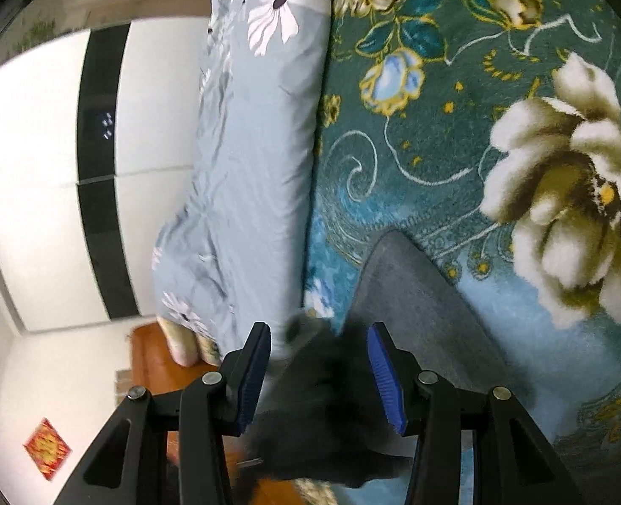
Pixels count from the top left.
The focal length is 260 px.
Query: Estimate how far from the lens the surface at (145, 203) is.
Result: 129.9 centimeters.
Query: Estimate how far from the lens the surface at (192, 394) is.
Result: 6.7 centimeters.
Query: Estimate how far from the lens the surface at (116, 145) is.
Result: 107.1 centimeters.
